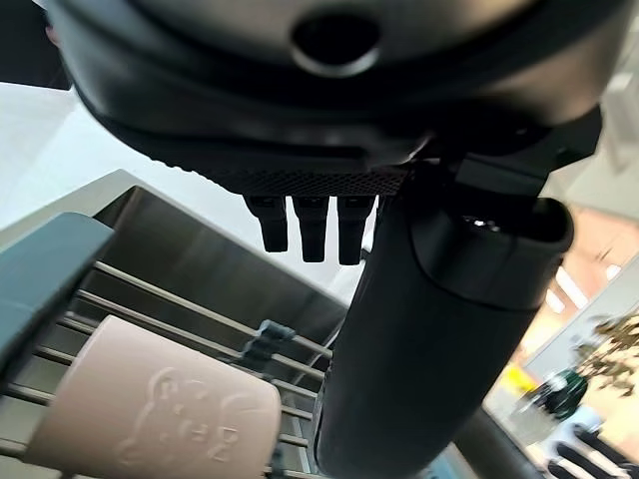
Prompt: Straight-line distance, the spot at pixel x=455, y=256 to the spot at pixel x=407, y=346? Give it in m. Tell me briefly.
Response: Just about 0.027 m.

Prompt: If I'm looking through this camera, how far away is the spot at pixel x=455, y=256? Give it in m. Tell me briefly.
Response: Approximately 0.061 m.

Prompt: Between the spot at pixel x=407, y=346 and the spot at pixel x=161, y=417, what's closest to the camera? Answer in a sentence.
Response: The spot at pixel x=407, y=346 is closer.

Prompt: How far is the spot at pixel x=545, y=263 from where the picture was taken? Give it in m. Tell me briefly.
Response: Around 0.058 m.

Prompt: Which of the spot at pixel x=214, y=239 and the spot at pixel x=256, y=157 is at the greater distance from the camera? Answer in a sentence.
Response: The spot at pixel x=214, y=239, it's more distant.

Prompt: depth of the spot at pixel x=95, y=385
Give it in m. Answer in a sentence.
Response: The camera is 0.113 m from the spot at pixel x=95, y=385.

